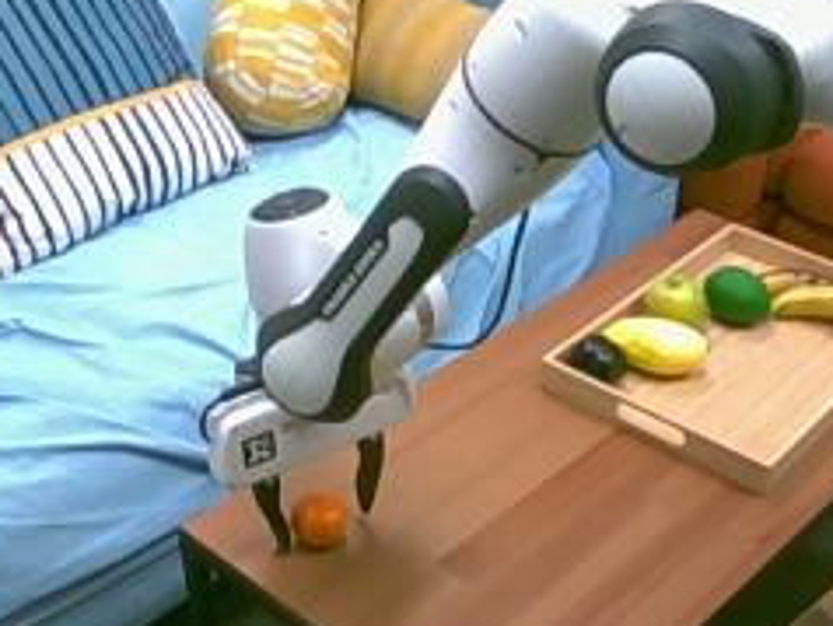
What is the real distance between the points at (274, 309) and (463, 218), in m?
0.26
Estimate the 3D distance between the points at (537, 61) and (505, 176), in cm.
8.7
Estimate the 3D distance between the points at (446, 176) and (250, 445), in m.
0.38
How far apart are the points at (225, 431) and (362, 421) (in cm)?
13.8
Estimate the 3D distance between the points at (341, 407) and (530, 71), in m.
0.30
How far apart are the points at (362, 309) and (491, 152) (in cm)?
15.4
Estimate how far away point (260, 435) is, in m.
1.22
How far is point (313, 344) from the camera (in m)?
1.04
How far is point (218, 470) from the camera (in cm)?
121.7
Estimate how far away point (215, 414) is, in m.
1.20
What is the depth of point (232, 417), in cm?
119.6
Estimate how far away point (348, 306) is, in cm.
101.5
